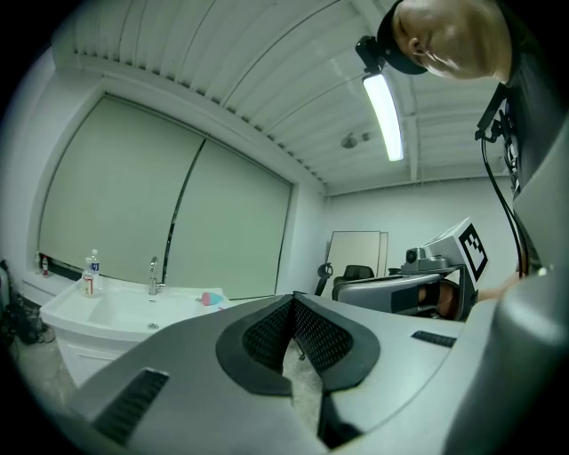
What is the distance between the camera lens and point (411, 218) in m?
1.918

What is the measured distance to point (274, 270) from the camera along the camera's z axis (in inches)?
94.77

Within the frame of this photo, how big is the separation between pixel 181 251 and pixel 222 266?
0.584 meters

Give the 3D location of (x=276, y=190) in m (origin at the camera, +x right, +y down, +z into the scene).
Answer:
(-0.216, -0.697, 2.498)

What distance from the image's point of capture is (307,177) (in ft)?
9.011

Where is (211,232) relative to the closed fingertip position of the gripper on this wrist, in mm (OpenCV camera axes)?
(-1037, 16, 1543)

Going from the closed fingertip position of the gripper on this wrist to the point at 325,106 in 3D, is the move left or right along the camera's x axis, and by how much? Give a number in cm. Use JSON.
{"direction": "right", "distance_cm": 45.4}

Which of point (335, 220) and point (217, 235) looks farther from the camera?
point (335, 220)

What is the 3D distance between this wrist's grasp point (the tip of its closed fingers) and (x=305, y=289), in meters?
2.900

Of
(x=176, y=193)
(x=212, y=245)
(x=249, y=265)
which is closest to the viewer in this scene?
(x=176, y=193)

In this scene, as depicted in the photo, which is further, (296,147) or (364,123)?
(296,147)

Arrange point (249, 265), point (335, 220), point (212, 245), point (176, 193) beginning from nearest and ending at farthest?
point (176, 193)
point (212, 245)
point (249, 265)
point (335, 220)

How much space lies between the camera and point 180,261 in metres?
1.354

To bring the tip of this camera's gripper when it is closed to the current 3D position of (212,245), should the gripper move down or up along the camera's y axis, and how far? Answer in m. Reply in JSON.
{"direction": "down", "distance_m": 0.196}

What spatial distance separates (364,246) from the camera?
86.32 inches

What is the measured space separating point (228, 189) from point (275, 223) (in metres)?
1.011

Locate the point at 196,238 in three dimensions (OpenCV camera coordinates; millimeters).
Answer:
(-1171, 145, 1512)

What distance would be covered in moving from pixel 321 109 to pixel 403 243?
2431mm

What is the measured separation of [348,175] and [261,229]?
2.121 m

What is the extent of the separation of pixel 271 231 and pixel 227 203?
91.7 centimetres

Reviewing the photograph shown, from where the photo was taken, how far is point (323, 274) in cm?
154.3

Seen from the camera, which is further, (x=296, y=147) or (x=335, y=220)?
(x=335, y=220)

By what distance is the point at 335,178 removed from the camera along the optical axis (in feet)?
9.355

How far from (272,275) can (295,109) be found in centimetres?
261.9

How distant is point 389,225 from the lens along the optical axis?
2157 mm

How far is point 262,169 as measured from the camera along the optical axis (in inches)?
88.90

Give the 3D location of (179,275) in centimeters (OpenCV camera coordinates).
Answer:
(-133.4, 58.6, 133.1)
